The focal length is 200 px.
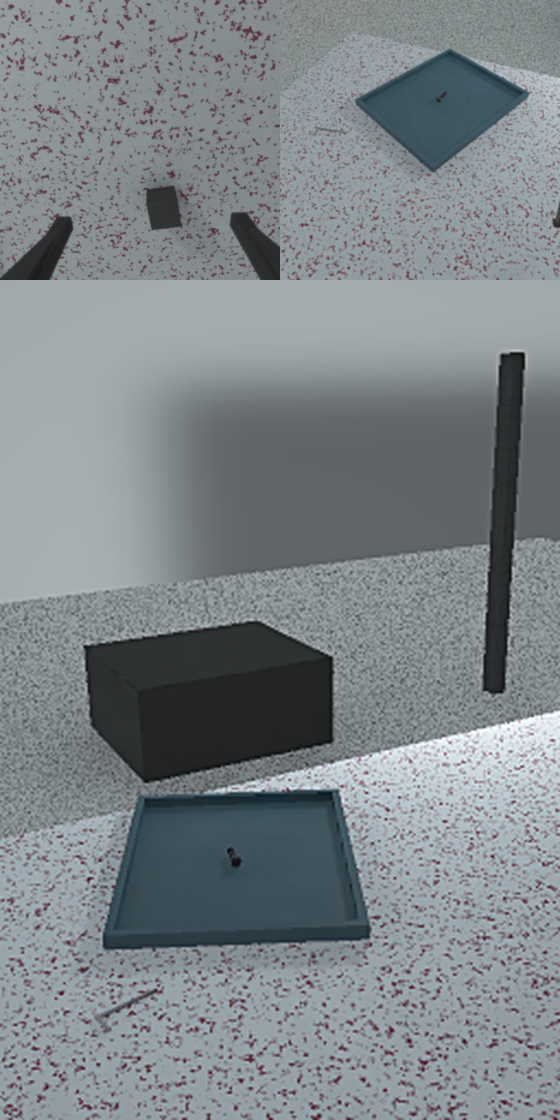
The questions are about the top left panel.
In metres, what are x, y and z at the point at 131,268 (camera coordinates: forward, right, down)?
(0.203, -0.009, 0.132)

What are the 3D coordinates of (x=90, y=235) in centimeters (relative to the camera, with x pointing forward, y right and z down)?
(19.3, -4.9, 9.4)

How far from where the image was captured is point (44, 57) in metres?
0.15

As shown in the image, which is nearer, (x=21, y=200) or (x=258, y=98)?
(x=258, y=98)

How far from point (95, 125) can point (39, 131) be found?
4.9cm

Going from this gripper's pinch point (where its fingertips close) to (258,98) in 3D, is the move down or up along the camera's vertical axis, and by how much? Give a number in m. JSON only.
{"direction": "up", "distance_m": 0.069}

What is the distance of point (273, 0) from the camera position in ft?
0.44

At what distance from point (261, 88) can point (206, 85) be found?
4.1cm

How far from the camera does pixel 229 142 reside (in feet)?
0.53

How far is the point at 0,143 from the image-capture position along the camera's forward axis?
0.17 m

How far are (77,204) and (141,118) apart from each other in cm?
10.0

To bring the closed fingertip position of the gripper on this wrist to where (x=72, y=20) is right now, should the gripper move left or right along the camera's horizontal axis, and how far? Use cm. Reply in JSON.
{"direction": "left", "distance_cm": 5.3}

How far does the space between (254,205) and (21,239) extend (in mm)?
227

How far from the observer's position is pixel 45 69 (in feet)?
0.49

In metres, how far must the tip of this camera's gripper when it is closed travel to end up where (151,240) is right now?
0.12

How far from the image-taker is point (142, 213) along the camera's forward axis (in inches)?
7.23

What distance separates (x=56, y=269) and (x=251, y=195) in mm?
208

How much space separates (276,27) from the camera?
137mm

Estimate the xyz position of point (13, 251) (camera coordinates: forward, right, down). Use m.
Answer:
(0.202, -0.130, 0.115)

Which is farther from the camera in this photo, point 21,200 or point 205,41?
point 21,200

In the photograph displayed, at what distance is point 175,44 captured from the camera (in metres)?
0.14

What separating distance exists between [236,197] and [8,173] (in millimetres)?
206

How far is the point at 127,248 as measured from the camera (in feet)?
0.64

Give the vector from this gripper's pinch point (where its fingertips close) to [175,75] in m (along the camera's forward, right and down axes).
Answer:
(0.059, 0.022, -0.085)
